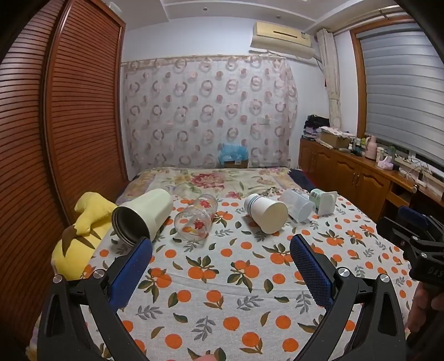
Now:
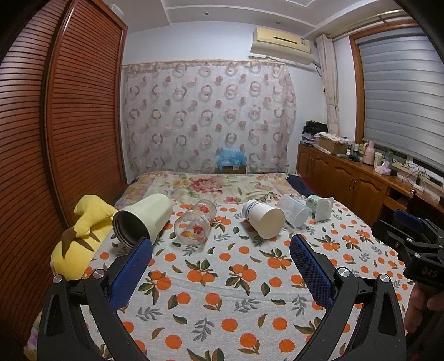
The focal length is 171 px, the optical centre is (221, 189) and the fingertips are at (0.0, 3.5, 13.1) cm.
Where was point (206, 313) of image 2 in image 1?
[208, 311]
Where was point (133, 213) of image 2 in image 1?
[132, 209]
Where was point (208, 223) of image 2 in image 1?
[210, 219]
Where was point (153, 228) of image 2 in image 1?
[152, 224]
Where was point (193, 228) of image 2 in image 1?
[194, 224]
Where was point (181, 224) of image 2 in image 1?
[182, 220]
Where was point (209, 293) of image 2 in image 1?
[210, 290]
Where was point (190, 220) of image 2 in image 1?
[191, 215]
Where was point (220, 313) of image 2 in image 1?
[222, 311]
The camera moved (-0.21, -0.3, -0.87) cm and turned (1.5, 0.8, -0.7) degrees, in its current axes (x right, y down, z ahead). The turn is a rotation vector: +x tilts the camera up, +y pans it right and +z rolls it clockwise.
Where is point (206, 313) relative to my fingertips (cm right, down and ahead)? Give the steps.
Match in image 1: (208, 311)
Lens distortion: too large to triangulate
Estimated depth ≈ 18.8 cm
Right of the camera ≈ -2.1 cm
Down from the camera ≈ 17.0 cm
From the fingertips = (right, down, depth) - fingertips = (-2.1, 17.0, 18.8) - (0.0, 3.5, 13.1) = (-2.1, 13.5, 5.7) cm
If I closed now, would that point be between the fingertips? no
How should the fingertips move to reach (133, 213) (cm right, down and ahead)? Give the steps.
Match in image 1: (132, 209)
Lens distortion: too large to triangulate
Estimated depth ≈ 26.1 cm
Right of the camera ≈ -15.1 cm
Down from the camera ≈ 4.1 cm
From the fingertips = (right, down, depth) - fingertips = (-15.1, 4.1, 26.1) - (0.0, 3.5, 13.1) = (-15.1, 0.6, 13.0) cm
If I closed now, would that point be between the fingertips? no
